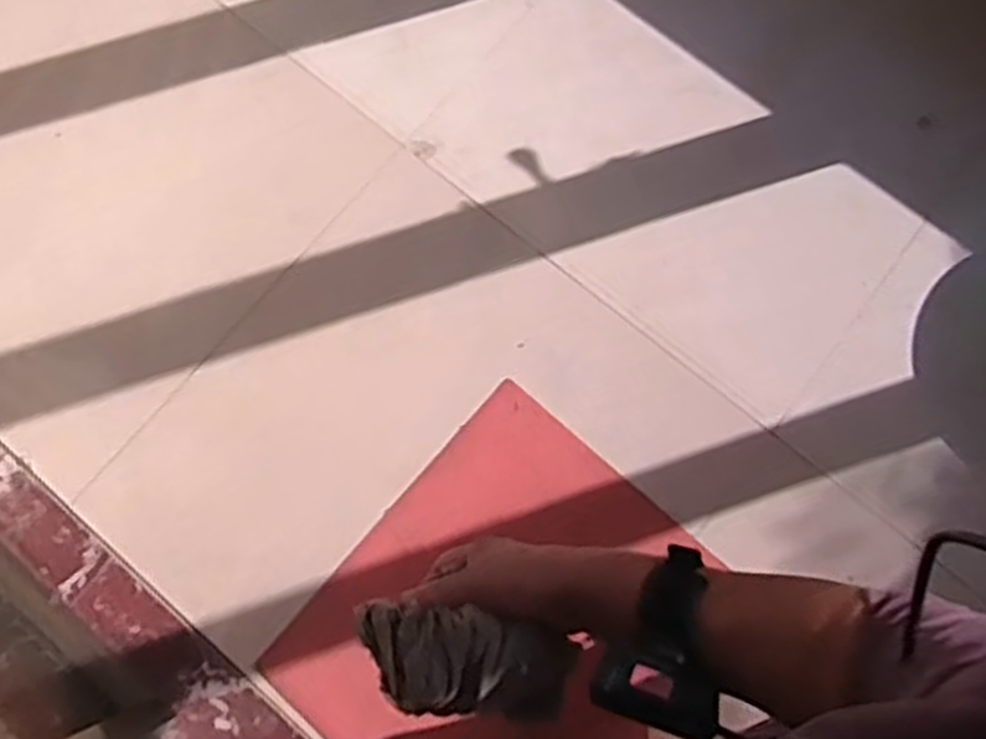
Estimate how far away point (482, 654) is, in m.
0.569
